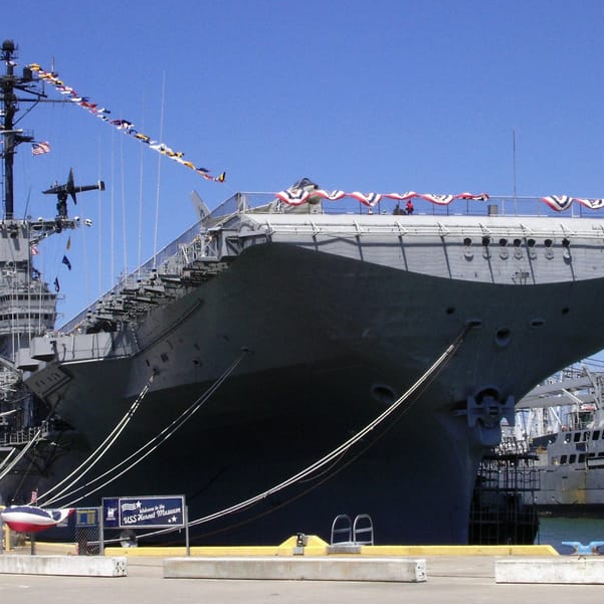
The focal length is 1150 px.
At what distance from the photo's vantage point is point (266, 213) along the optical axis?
64.3 feet

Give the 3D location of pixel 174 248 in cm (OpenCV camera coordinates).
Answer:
(-246, -103, 2221)

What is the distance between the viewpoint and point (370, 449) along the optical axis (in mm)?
21744

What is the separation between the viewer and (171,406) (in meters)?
24.2

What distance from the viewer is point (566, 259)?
19.5 meters

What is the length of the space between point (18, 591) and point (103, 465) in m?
17.4

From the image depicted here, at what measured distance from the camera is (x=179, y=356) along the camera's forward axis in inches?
903

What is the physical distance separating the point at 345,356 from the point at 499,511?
275 inches

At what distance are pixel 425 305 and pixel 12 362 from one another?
57.6 feet

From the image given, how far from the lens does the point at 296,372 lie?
2109cm

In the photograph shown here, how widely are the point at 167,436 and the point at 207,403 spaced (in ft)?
4.67

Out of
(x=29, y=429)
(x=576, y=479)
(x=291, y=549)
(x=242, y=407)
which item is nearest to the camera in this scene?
(x=291, y=549)

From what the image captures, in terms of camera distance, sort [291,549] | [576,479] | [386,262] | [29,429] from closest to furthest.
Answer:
[291,549]
[386,262]
[29,429]
[576,479]

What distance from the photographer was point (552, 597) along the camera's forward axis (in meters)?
9.20

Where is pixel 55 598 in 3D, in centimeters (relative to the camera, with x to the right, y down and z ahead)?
(-220, 265, 1032)

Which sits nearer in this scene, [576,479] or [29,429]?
[29,429]

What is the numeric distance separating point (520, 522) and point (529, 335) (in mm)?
6329

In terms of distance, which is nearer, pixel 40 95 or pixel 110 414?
pixel 110 414

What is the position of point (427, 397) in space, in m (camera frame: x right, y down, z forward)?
(2.23, 1.70, 20.48)

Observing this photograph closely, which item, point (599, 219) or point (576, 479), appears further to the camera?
point (576, 479)

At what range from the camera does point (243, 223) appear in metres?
19.0

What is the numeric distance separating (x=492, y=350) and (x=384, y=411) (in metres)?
2.30

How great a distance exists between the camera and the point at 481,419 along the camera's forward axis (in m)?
20.6
